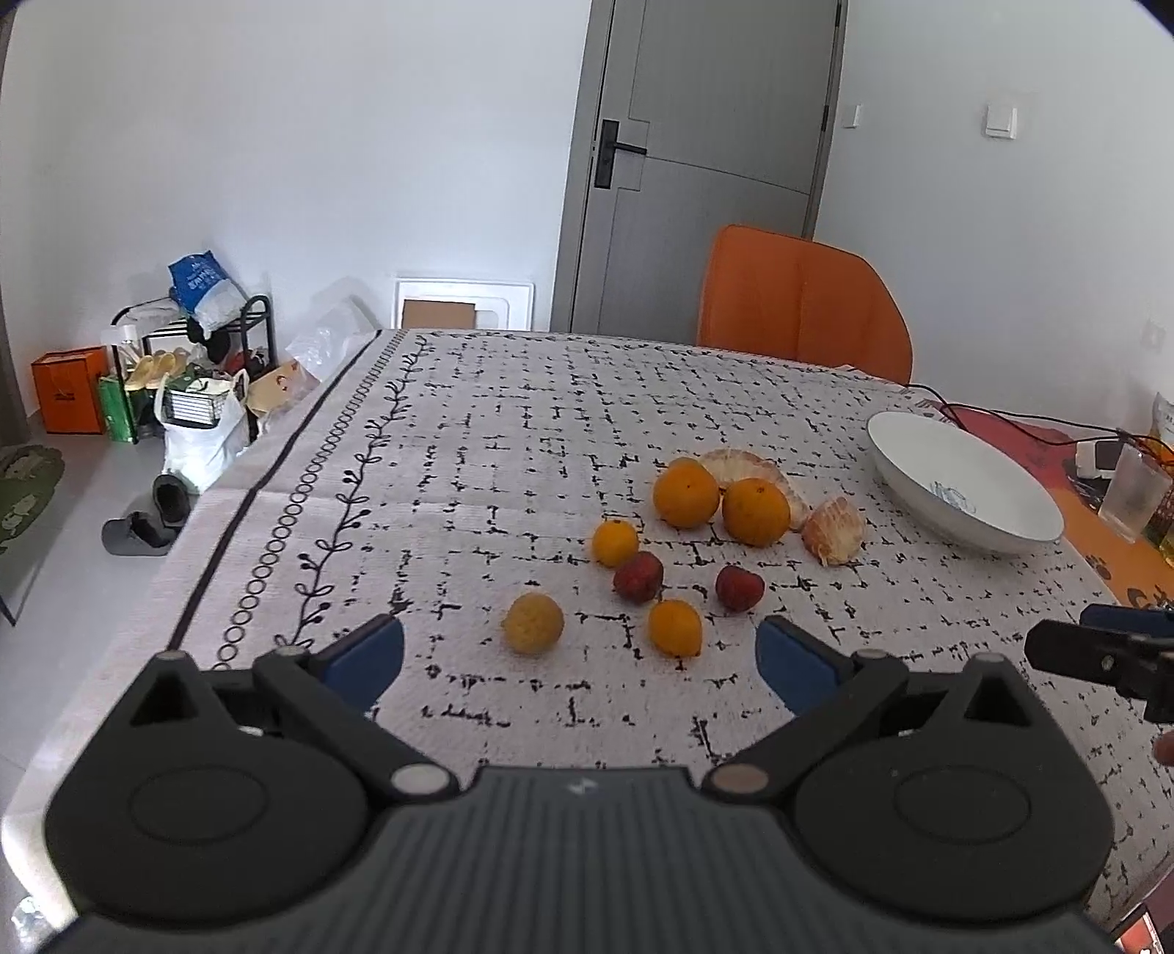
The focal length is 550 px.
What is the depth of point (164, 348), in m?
1.448
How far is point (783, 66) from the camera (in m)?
1.341
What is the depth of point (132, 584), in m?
1.093
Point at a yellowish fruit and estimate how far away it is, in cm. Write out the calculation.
Position in the image: (756, 511)
Opposite edges: (756, 478), (756, 546)
Size in the image = 546 - 478 = 68 px
Real size ~ 4.0 cm
Distance = focal length * real size / size in the image = 550 * 4.0 / 68 = 32.4 cm
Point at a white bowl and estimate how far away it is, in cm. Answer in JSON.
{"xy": [960, 485], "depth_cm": 42.1}
